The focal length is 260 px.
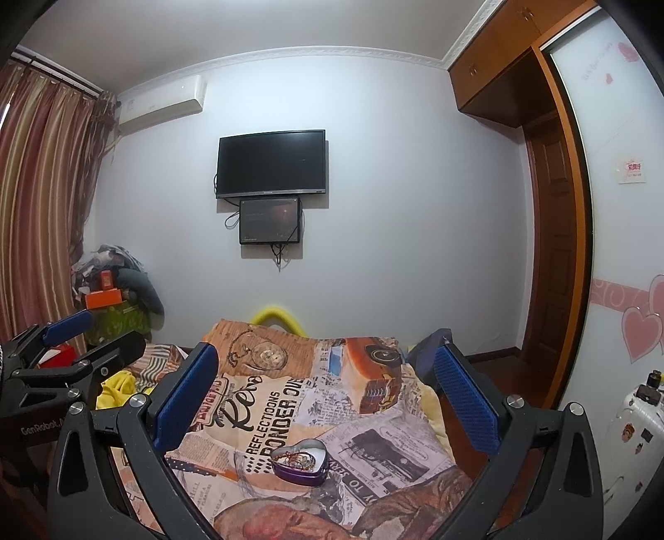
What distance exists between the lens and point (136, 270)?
1493mm

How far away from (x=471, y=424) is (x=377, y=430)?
0.46 metres

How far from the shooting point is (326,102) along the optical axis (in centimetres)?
152.8

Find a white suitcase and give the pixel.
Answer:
(631, 440)

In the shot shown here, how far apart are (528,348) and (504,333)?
284 millimetres

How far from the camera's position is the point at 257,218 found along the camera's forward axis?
1552 mm

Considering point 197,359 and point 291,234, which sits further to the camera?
point 291,234

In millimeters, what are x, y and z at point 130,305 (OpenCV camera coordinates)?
(-1358, 212, 1427)

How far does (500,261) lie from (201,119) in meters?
2.56

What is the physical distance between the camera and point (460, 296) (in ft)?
5.60

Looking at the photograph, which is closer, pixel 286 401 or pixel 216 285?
pixel 286 401

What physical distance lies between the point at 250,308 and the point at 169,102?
1.72 m

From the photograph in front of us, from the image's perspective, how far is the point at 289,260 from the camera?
1663 millimetres

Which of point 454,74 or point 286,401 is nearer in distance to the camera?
point 286,401

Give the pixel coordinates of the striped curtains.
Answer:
(40, 199)

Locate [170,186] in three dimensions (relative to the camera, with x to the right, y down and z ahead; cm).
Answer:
(-114.1, -65.7, 158.5)

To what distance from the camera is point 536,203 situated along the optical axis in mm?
1477

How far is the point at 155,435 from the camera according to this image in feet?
0.19

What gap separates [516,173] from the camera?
62.25 inches
